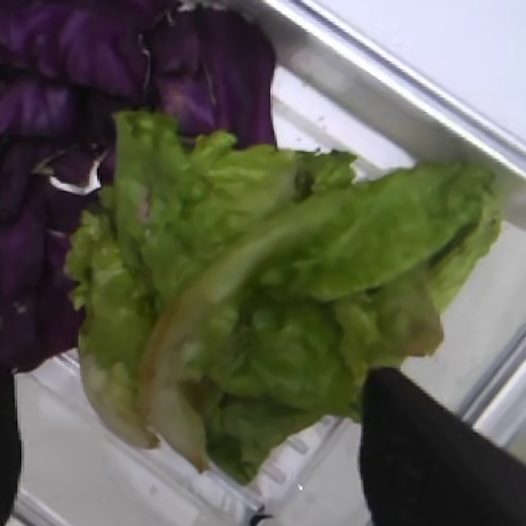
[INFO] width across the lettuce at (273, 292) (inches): 3.9
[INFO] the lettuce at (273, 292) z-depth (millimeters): 166
